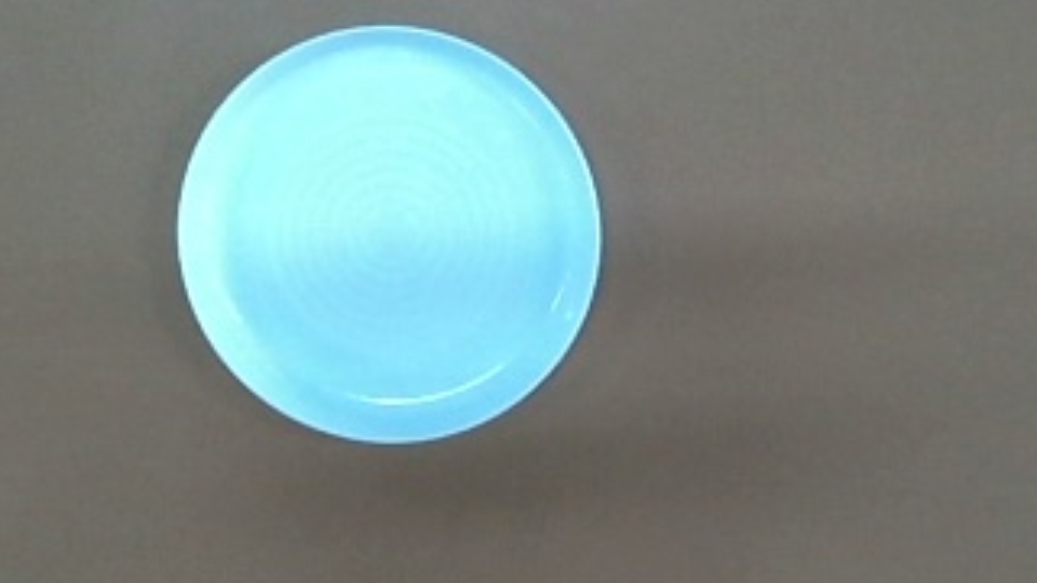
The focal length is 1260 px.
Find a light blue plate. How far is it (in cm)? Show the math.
Position in the image: (390, 234)
Edges: (179, 234), (601, 234)
Apparent size = 601 - 179 = 422 px
Physical size: about 18.5 cm
Depth = focal length * physical size / apparent size = 1260 * 18.5 / 422 = 55.2 cm
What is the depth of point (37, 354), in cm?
58.1
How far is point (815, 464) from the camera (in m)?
0.595
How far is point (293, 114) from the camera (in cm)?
54.6
